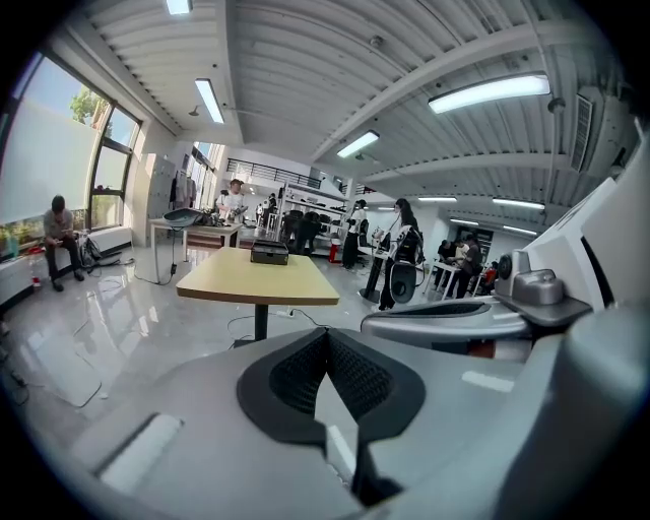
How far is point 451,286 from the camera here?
1865.5 centimetres

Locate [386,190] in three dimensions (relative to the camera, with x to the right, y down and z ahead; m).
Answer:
(11.393, -13.877, 29.541)

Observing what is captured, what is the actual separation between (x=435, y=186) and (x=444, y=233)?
426.81 inches

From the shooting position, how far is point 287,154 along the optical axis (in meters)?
21.874

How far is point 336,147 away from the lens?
19.931 meters

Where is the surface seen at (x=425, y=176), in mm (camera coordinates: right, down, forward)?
(15054, -13062, 20903)

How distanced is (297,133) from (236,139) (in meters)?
9.325

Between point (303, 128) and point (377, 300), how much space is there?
74.098 ft

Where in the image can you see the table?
(258,280)

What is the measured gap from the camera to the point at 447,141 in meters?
12.434

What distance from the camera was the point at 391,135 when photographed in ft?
48.907

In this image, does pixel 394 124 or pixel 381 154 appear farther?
pixel 381 154

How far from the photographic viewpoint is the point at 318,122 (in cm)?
1458.4

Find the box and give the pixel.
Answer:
(269, 252)

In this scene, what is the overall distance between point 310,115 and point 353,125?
16.517 ft

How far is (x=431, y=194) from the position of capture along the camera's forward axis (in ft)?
87.276

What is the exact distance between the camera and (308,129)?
52.806ft
